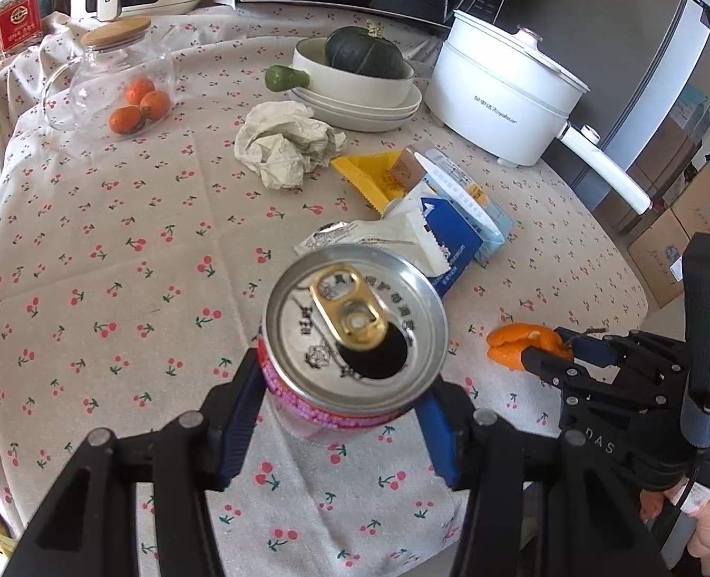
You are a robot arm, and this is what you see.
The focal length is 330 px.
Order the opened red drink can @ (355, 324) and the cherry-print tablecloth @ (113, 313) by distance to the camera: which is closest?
opened red drink can
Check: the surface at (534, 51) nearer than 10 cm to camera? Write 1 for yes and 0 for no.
0
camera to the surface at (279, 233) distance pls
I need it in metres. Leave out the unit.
0.251
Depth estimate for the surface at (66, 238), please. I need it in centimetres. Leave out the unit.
19.1
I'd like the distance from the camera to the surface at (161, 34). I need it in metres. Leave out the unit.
0.286
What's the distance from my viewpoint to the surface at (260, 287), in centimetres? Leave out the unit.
22.4
